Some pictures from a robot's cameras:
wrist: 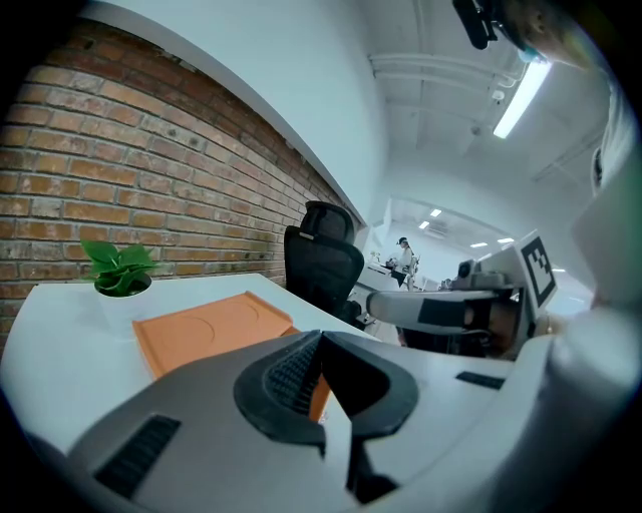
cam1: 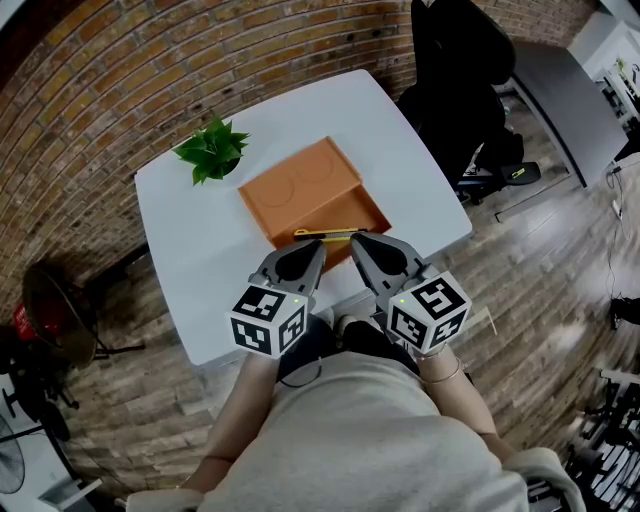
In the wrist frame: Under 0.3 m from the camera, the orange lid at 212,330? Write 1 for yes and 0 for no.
1
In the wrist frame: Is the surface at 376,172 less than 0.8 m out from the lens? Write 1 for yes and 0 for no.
0
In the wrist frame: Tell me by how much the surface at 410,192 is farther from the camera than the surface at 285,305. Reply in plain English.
Behind the surface at 285,305, at a greater camera distance, sits the surface at 410,192, by 1.755 m.
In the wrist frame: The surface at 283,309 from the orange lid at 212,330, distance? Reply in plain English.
The distance of the surface at 283,309 from the orange lid at 212,330 is about 0.283 m.
